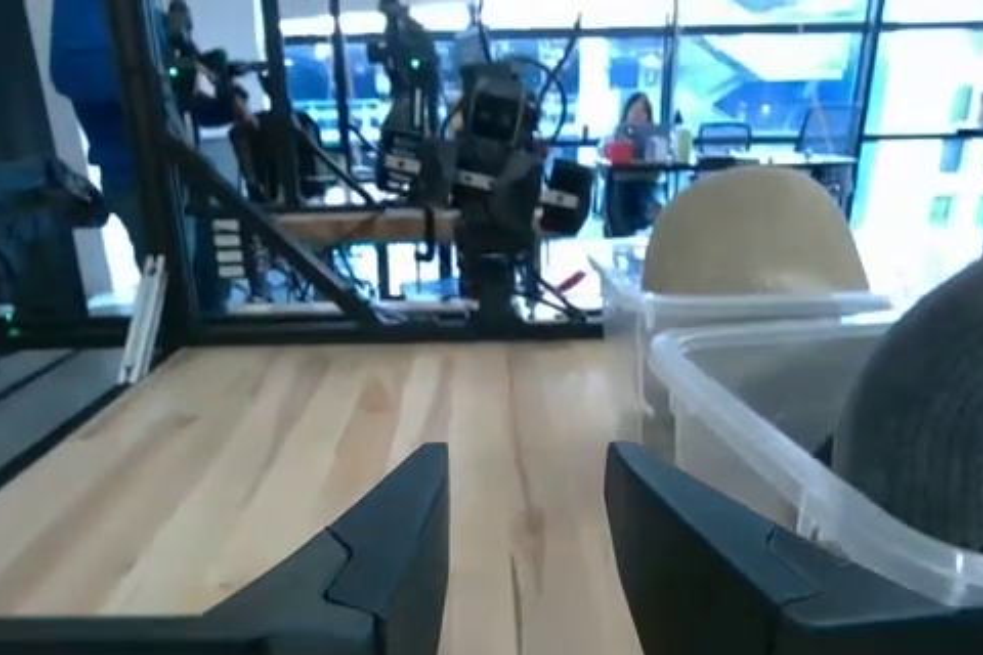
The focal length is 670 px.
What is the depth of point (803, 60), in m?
3.924
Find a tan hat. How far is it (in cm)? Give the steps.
Position in the image: (752, 236)
Edges: (654, 230), (848, 230)
Apparent size = 848 - 654 = 194 px
Actual size ≈ 12.9 cm
Depth = focal length · actual size / apparent size = 670 · 12.9 / 194 = 44.6 cm
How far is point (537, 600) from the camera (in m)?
0.356
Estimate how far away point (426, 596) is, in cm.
7.8
